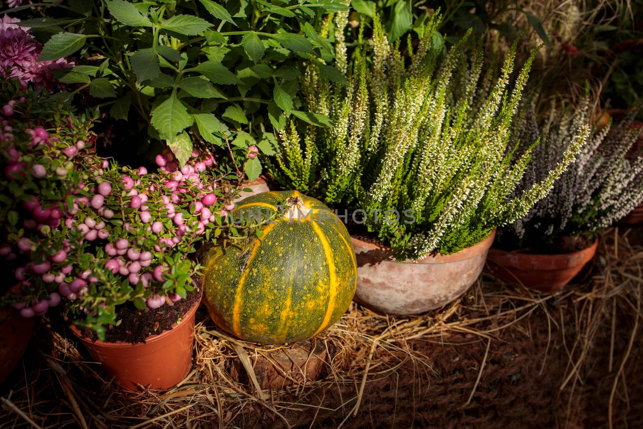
Query: Any idea how wide the green and yellow pumpkin is? Reply in plain English.
Result: 192 mm
Query: Can I get the width of the white flowering heather at (x=414, y=144)? Reply in plain English.
Result: Best guess: 362 mm.
Query: Can you tell me whether the terracotta pot at (x=415, y=277) or the green and yellow pumpkin is closer to the camera? Reply in plain English.
Result: That's the green and yellow pumpkin.
